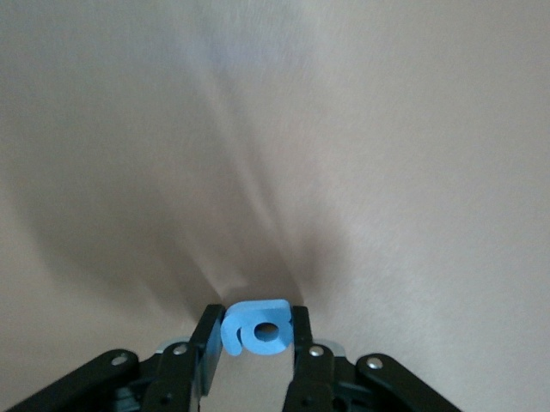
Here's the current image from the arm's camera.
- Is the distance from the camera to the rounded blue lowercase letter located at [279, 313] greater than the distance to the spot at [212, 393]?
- No.
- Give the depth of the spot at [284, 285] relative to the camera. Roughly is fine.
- 16 cm.
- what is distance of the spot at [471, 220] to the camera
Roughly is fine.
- 15 cm.
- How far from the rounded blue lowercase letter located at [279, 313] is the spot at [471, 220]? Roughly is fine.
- 10 cm.
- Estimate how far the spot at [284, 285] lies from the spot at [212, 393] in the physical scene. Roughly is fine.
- 7 cm.
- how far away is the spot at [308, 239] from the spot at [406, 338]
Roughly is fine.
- 7 cm.
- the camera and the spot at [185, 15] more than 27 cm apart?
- No.
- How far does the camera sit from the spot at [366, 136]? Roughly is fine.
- 15 cm.
